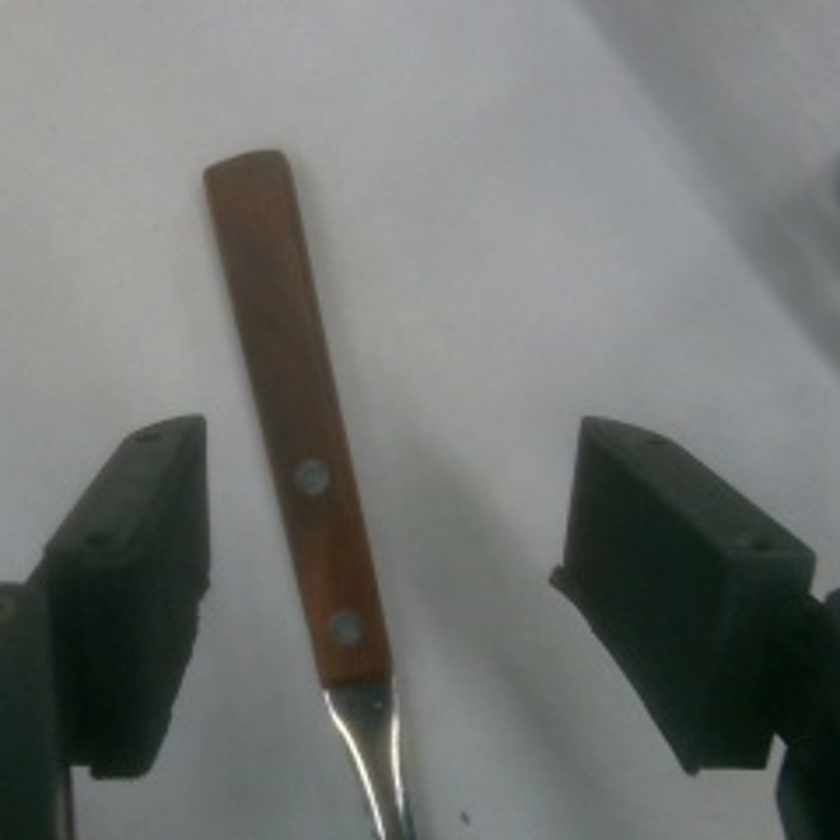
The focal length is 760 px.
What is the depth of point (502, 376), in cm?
14.6
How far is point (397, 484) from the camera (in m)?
0.146
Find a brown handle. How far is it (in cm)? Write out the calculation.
Location: (253, 194)
Edge pixels: (243, 155), (352, 679)
Size in the image = sqrt((352 - 243)^2 + (679 - 155)^2) = 535 px
Real size ≈ 9.9 cm
Depth = focal length * real size / size in the image = 760 * 9.9 / 535 = 14.1 cm
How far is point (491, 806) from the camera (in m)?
0.140
